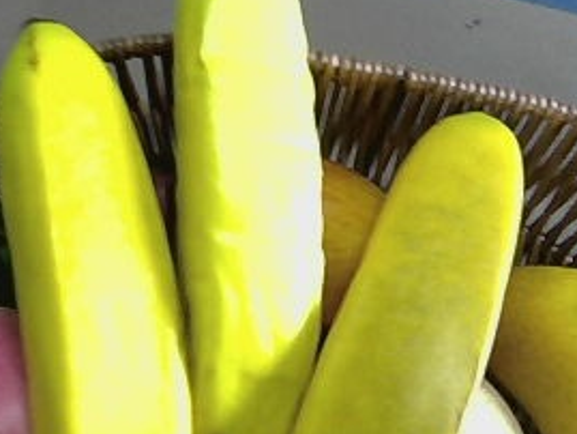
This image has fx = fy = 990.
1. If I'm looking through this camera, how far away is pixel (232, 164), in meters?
It's about 0.251 meters away.
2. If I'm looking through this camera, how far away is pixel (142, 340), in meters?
It's about 0.238 meters away.
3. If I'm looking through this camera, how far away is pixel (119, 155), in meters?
It's about 0.254 meters away.
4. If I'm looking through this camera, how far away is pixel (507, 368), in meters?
It's about 0.310 meters away.
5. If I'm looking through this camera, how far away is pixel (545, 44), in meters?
It's about 0.358 meters away.
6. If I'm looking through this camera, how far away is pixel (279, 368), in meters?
It's about 0.248 meters away.
